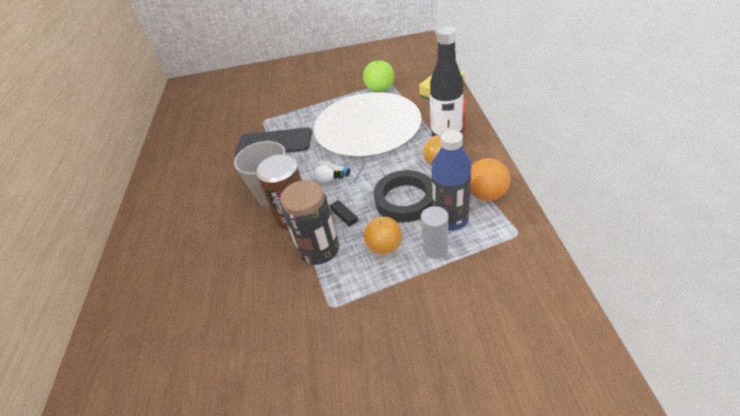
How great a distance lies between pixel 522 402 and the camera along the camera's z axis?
520 mm

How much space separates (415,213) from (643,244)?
1.329 m

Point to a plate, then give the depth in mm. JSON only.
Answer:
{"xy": [367, 123], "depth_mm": 956}

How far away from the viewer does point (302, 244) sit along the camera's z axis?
665 millimetres

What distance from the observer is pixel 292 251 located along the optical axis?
73.1 centimetres

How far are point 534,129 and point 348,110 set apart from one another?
1504mm

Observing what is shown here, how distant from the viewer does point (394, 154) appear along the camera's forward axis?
0.877m

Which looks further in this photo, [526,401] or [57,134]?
[57,134]

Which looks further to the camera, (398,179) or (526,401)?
(398,179)

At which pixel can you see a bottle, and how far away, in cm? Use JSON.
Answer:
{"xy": [451, 179], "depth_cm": 63.9}

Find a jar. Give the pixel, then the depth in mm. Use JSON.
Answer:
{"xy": [310, 221], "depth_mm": 628}

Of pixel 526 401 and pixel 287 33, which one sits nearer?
pixel 526 401

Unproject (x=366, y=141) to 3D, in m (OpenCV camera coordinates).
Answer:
(-0.006, -0.138, 0.911)

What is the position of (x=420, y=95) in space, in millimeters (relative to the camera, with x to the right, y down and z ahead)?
(116, -260, 1010)

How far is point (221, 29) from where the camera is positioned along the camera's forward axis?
3.831ft

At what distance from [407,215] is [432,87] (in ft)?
0.778

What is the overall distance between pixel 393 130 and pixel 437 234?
13.94 inches

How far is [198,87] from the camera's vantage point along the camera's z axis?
1.181 meters

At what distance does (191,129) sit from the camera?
3.398ft

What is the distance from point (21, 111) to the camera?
65.6 cm
